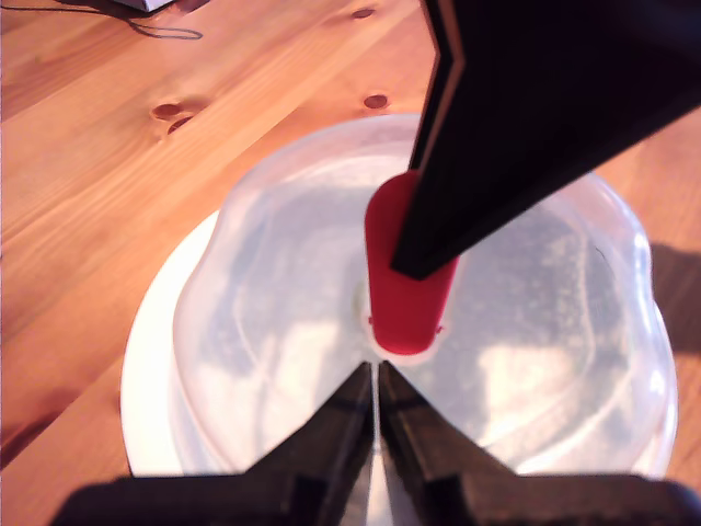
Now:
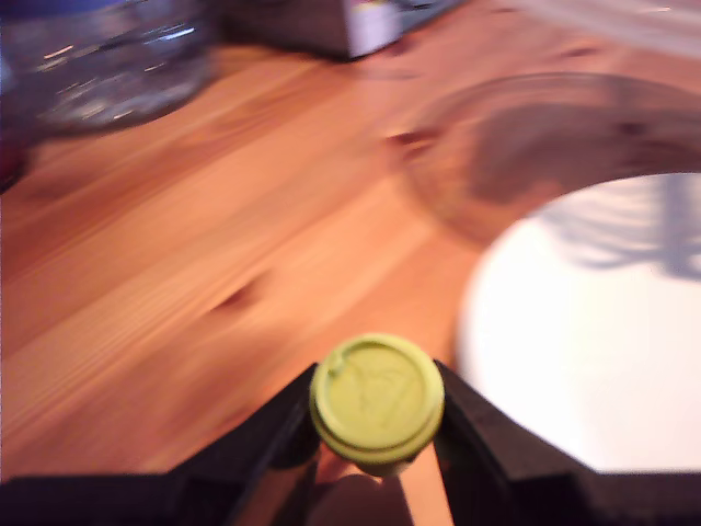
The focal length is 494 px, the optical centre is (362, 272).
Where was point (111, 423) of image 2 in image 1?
out of view
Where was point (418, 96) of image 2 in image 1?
[199, 60]
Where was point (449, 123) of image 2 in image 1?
[220, 91]
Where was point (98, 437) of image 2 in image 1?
out of view
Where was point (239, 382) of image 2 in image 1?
out of view
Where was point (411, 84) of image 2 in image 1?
[196, 45]
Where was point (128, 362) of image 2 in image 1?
out of view
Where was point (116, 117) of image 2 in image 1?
out of view
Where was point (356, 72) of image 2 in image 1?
[145, 29]
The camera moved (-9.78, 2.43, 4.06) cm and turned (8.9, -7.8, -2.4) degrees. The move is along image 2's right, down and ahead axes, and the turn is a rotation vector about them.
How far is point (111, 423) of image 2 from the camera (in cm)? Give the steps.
In image 1: out of view, so can't triangulate
Depth ≈ 18.3 cm
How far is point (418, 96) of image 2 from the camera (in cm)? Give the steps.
In image 1: (199, 60)
Lens distortion: small
Corrected for the turn = (199, 60) rotated by (-8.9, 7.8, 2.4) degrees = (284, 146)
Disparity in x = 284 − 418 = -134 px
Pixels from centre = 284 − 362 = -78 px
Depth = (focal length × move right − pixels from centre × move ahead) / disparity = (494 × (-9.78) − (-78) × 4.06) / (-134) = (-4831.32 − (-316.68)) / (-134) = -4514.64 / (-134) = 33.7 cm
